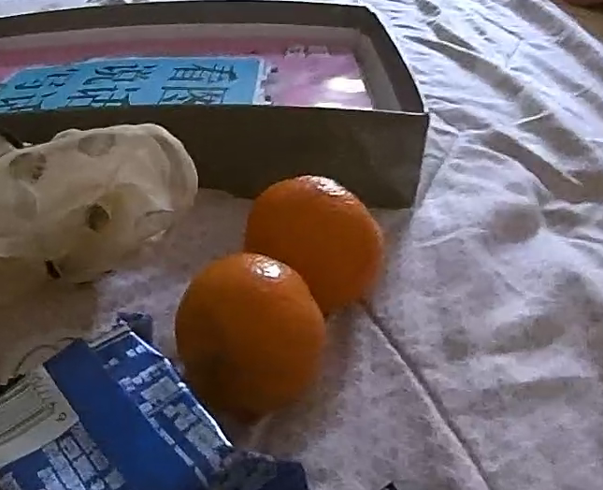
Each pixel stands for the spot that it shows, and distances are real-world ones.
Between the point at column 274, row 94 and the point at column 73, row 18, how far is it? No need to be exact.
Straight line: 8 inches.
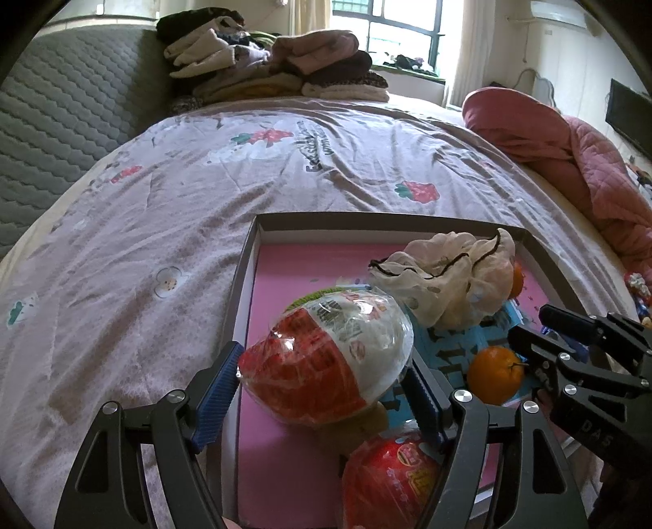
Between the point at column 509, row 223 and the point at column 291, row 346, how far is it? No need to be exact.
Straight line: 14 inches.
